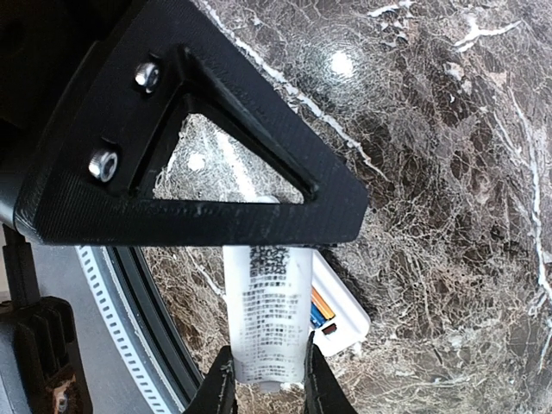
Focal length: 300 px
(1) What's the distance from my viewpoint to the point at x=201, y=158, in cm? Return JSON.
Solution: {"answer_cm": 25.4}
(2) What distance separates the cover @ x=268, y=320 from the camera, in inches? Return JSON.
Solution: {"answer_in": 3.1}
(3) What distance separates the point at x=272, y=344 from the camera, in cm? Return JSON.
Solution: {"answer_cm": 8.1}
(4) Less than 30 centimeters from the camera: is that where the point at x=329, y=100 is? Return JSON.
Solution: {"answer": true}
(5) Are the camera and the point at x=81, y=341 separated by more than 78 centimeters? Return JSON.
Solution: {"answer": false}
